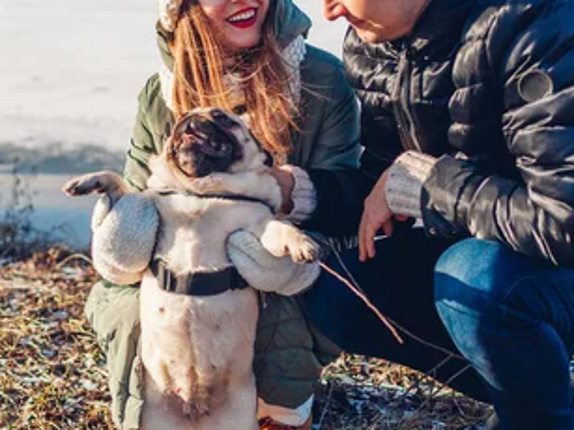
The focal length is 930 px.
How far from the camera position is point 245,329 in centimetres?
209

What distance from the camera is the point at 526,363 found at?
1909 mm

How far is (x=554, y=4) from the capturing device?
181cm

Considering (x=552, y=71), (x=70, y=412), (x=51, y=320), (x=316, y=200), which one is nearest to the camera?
(x=552, y=71)

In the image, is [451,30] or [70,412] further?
[70,412]

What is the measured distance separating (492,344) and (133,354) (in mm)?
825

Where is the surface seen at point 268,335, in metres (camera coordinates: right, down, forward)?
(-0.04, 0.29, 2.25)

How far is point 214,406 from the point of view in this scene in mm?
2104

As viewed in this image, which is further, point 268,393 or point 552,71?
point 268,393

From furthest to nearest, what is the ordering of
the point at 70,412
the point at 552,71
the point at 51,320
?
the point at 51,320 > the point at 70,412 > the point at 552,71

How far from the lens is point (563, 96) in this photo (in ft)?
5.74

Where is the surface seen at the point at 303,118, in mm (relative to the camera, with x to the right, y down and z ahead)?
(43, -247, 2390)

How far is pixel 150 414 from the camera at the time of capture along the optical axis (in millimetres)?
2089

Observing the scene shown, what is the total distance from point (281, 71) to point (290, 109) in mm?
97

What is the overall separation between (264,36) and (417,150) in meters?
0.51

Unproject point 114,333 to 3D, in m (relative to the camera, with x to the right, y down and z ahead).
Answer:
(-0.42, 0.29, 2.27)

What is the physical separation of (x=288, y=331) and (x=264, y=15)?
79 centimetres

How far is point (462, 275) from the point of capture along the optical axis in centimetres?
194

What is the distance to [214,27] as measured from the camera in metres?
2.32

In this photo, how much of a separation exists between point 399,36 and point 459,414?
1.12 m

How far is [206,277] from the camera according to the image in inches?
79.1

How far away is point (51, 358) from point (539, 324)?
5.27ft
